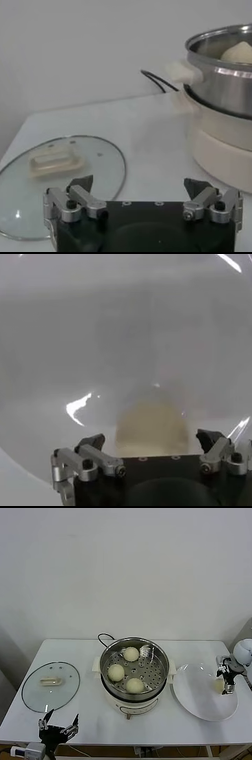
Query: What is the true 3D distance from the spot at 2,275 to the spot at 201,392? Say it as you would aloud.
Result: twenty-three centimetres
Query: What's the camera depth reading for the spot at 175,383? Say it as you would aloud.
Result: twenty-five centimetres
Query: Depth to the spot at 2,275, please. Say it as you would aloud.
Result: twenty-one centimetres
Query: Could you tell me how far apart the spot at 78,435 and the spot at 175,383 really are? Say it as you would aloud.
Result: twelve centimetres
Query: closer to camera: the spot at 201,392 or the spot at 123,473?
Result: the spot at 123,473
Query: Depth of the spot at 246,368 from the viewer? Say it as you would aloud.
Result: twenty-five centimetres
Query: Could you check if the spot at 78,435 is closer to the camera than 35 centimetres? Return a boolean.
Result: true
